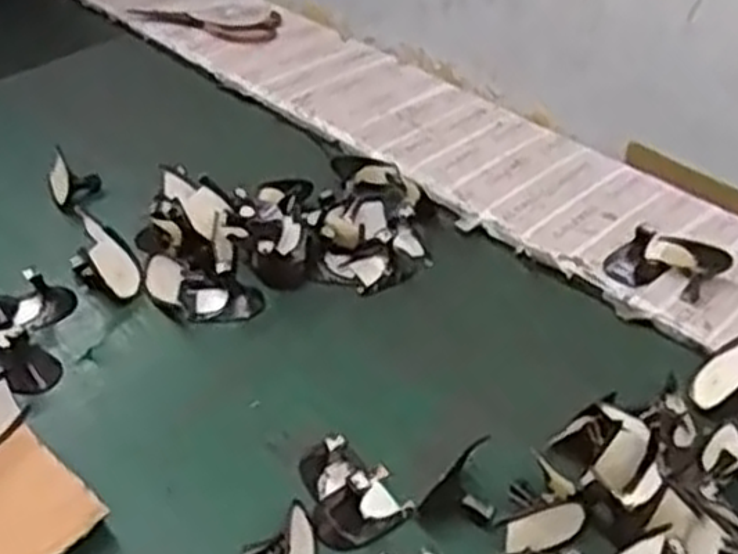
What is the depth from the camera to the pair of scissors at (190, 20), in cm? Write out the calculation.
Edge pixels: (130, 14), (280, 14)
Physical size across the line of sight: about 20.9 cm
Size in pixels = 280 - 130 = 150 px
Focal length: about 1010 px
Depth = focal length * physical size / size in pixels = 1010 * 20.9 / 150 = 140.7 cm
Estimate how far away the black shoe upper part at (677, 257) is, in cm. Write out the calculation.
Edge pixels: (603, 268), (733, 256)
Physical size across the line of sight: about 12.2 cm
Size in pixels = sqrt((733 - 603)^2 + (268 - 256)^2) = 131 px
Depth = focal length * physical size / size in pixels = 1010 * 12.2 / 131 = 94.1 cm
